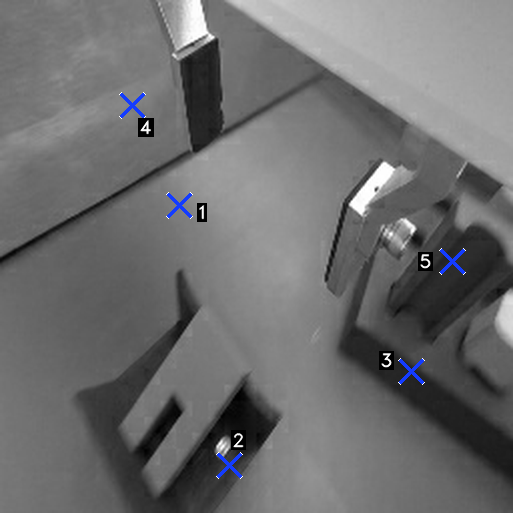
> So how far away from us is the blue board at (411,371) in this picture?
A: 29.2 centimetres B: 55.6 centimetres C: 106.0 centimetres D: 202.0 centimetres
A
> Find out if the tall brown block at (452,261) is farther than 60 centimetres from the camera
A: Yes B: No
B
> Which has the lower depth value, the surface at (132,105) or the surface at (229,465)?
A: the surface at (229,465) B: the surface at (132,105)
A
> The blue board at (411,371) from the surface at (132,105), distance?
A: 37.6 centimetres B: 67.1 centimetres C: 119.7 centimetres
A
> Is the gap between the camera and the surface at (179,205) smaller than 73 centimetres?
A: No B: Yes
B
